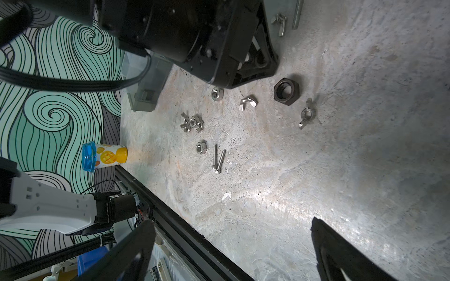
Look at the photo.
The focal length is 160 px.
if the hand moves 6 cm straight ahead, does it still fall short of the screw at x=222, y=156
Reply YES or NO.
YES
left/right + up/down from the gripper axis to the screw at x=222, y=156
Left: 1.0 cm / down: 4.1 cm
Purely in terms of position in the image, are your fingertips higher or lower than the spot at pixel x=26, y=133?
Lower
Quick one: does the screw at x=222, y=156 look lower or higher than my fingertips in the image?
Higher
